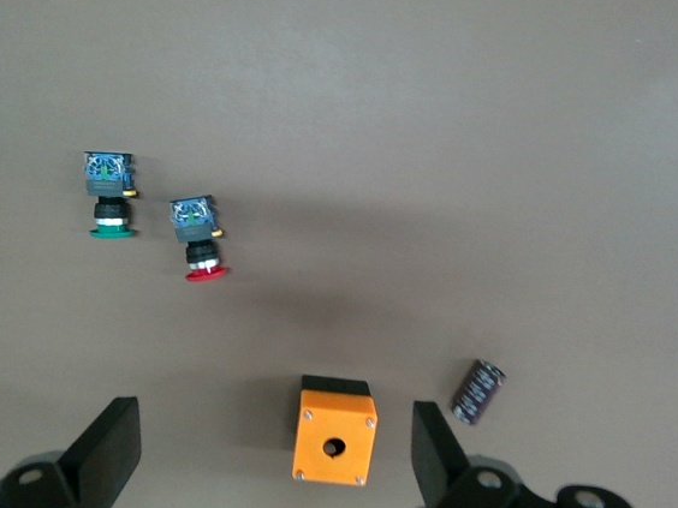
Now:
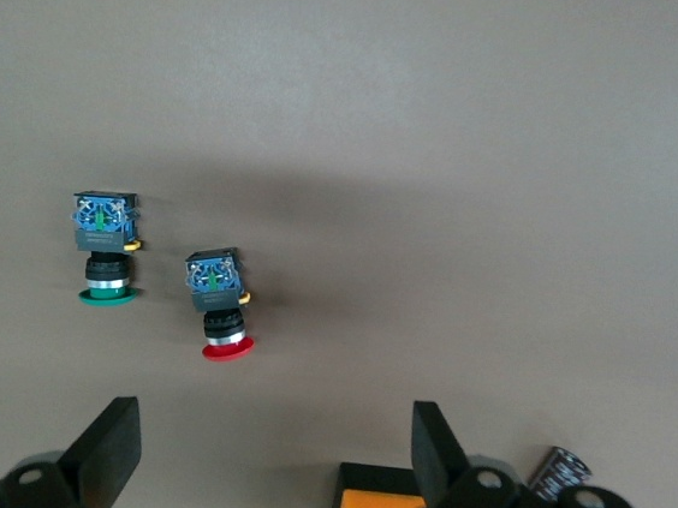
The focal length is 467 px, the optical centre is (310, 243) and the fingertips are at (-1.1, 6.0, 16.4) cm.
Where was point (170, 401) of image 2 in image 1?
[156, 317]
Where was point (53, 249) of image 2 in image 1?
[69, 198]
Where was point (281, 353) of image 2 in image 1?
[248, 281]
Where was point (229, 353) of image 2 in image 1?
[204, 275]
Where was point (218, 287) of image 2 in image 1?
[196, 222]
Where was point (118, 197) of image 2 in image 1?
[118, 154]
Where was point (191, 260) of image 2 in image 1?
[174, 201]
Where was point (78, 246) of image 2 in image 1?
[88, 192]
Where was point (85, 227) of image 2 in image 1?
[93, 177]
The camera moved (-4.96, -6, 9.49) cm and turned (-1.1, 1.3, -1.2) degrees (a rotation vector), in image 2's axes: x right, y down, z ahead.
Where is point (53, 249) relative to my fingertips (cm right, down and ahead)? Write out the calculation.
Same point in image 1: (69, 198)
Lens distortion: small
Without the rotation = (69, 198) rotated by (1.1, -1.3, 1.2) degrees = (56, 183)
Disparity in y = 183 - 249 = -66 px
Pixels from centre = 183 - 243 = -60 px
Depth = (focal length * move down - pixels from centre * move ahead) / disparity = (467 * (-6) - (-60) * 9.49) / (-66) = (-2802 - (-569.4)) / (-66) = -2232.6 / (-66) = 33.8 cm
Right of the camera ≈ -18.8 cm
Down from the camera ≈ 0.4 cm
Offset = (right, down, depth) - fingertips = (-18.8, 0.4, 33.8) - (-1.1, 6.0, 16.4) = (-17.7, -5.6, 17.4) cm
Between the fingers? no
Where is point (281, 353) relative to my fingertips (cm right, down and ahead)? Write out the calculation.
Same point in image 1: (248, 281)
Lens distortion: small
Without the rotation = (248, 281) rotated by (1.1, -1.3, 1.2) degrees = (237, 271)
Disparity in y = 271 - 353 = -82 px
Pixels from centre = 271 - 243 = 28 px
Depth = (focal length * move down - pixels from centre * move ahead) / disparity = (467 * (-6) - 28 * 9.49) / (-82) = (-2802 - 265.72) / (-82) = -3067.72 / (-82) = 37.4 cm
Right of the camera = (x - centre x) * depth / focal length = (281 - 310) * 37.4 / 467 = -2.3 cm
Down from the camera = (y - centre y) * depth / focal length = (353 - 243) * 37.4 / 467 = 8.8 cm
Offset = (right, down, depth) - fingertips = (-2.3, 8.8, 37.4) - (-1.1, 6.0, 16.4) = (-1.2, 2.8, 21.0) cm
Between the fingers? no
